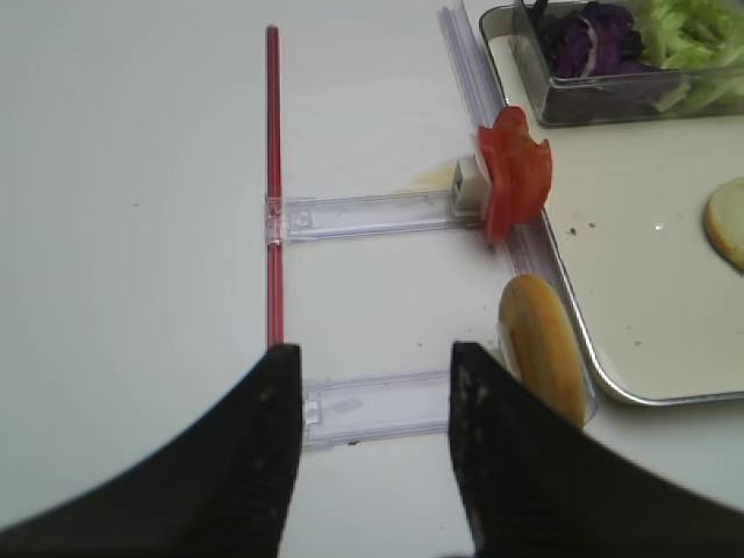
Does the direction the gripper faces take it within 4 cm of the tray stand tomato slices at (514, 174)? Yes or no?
no

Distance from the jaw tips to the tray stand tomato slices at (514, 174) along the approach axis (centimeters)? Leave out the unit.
25.6

